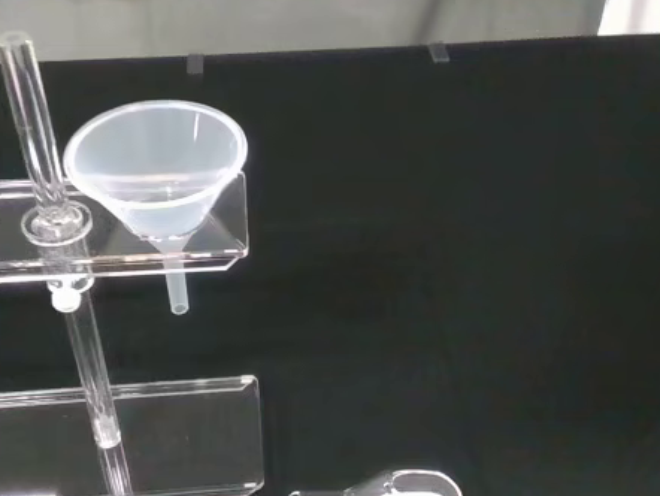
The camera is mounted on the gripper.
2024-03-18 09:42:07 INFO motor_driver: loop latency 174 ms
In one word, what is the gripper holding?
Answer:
Nothing
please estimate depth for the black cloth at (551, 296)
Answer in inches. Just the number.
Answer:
28.0
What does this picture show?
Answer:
It shows a see-through funnel resting in a clear plastic stand against a black surface.
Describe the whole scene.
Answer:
A translucent plastic funnel sits in a clear stand with a vertical rod, its stem hanging below the upper plate. Behind and beneath it is a plain black surface, with a grey area along the top. Part of another clear object shows at the bottom edge.
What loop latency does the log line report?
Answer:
The log line reports a loop latency of 174 ms.
